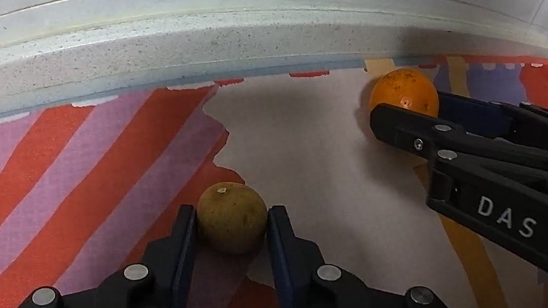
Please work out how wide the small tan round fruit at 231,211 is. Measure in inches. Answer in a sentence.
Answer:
A grasp on the small tan round fruit at 231,211 requires a jaw opening of about 1.0 in.
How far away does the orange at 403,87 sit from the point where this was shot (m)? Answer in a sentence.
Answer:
Measured from the camera, the orange at 403,87 is 0.144 m away.
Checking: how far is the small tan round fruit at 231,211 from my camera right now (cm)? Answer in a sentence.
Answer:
The distance between the lens and the small tan round fruit at 231,211 is 10.8 cm.
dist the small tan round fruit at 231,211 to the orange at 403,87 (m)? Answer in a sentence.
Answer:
The orange at 403,87 lies at a distance from the small tan round fruit at 231,211 of about 0.109 m.
